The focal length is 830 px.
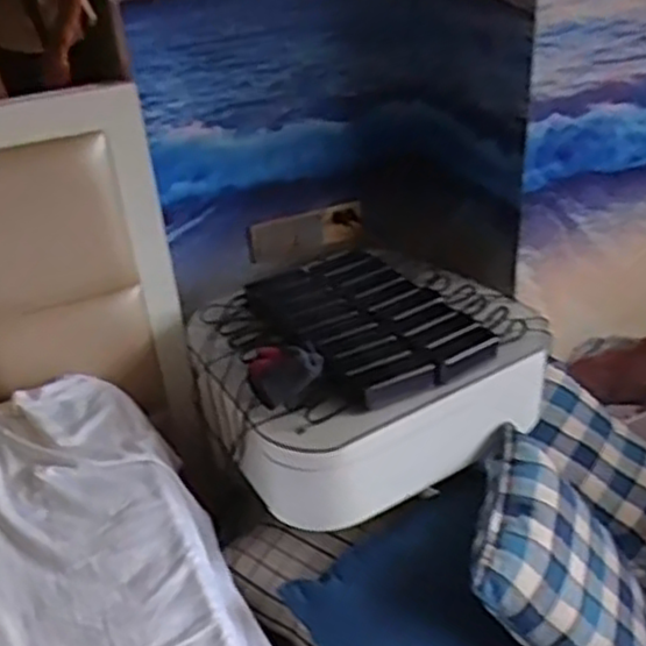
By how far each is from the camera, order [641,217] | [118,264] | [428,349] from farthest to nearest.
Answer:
[641,217]
[118,264]
[428,349]

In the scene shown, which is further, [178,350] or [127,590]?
[178,350]

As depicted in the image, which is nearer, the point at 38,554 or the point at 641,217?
the point at 38,554

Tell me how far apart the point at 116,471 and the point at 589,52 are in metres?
1.061

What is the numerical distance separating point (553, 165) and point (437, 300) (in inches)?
12.81

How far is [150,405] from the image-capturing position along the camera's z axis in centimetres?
160.8

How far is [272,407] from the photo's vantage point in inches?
51.02

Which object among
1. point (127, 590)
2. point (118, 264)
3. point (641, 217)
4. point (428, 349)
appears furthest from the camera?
point (641, 217)

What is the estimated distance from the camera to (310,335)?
57.02 inches

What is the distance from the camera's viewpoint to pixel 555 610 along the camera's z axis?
3.956 ft

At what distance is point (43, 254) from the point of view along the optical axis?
1.450 m

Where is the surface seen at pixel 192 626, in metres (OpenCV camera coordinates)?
(-0.169, 0.392, 1.038)

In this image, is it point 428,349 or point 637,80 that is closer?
point 428,349

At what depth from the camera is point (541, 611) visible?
1194 mm

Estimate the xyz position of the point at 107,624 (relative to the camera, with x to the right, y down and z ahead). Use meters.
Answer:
(-0.281, 0.393, 1.050)

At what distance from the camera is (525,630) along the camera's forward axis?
47.29 inches

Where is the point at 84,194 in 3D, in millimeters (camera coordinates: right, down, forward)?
(-400, -212, 1424)

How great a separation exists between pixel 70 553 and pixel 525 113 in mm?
1039

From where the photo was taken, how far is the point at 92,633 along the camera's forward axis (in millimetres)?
1038

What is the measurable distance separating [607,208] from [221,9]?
80.2 centimetres

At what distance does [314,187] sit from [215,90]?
11.87 inches

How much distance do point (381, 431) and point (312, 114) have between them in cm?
70.0

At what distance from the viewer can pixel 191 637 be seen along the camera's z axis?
1.022m
